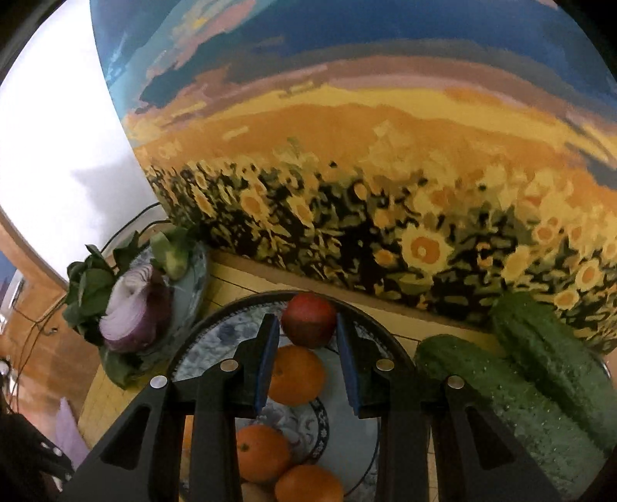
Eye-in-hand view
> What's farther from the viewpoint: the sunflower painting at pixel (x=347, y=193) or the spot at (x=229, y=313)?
The spot at (x=229, y=313)
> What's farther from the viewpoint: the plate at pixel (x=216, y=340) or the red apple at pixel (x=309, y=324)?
The plate
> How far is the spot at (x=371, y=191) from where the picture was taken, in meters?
Around 0.104 m
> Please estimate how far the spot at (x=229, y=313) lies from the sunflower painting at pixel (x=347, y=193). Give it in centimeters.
Around 11.5 cm
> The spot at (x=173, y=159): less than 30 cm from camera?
Yes
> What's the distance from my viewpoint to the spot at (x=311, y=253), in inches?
Around 6.4 in
